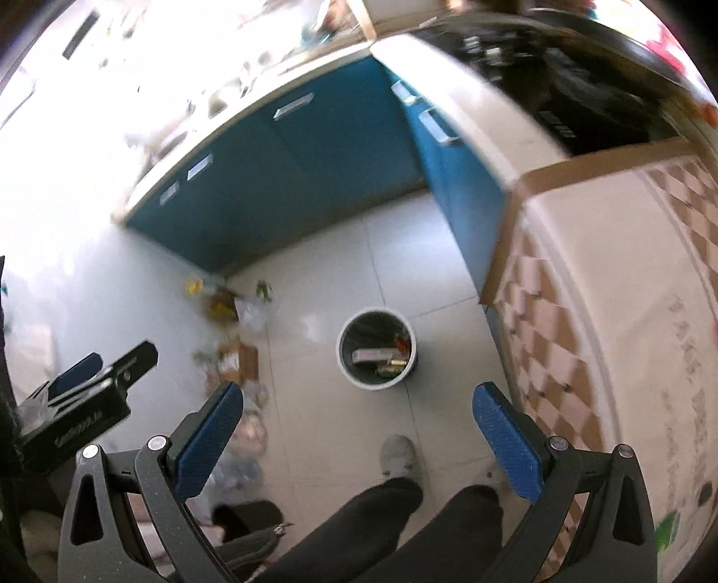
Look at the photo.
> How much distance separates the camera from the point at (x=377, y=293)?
1.107 m
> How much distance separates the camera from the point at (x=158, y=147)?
0.987 m
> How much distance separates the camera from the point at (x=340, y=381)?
1.047 m
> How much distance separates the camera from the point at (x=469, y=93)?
0.332 m
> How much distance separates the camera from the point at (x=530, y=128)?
0.272 m
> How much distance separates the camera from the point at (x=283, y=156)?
0.860 m
